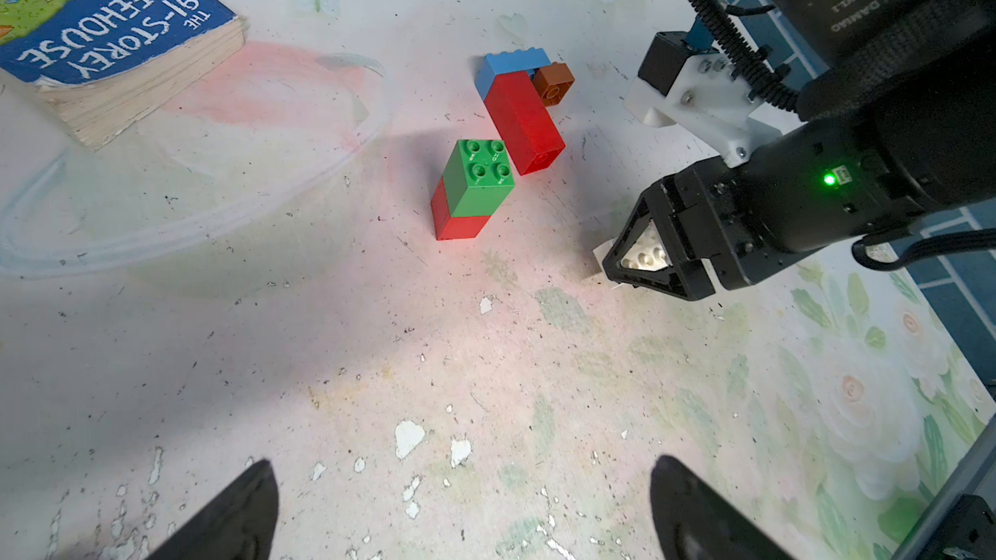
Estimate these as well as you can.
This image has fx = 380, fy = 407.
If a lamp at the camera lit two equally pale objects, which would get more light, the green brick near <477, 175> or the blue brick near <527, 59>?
the green brick

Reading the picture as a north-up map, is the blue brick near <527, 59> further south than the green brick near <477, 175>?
no

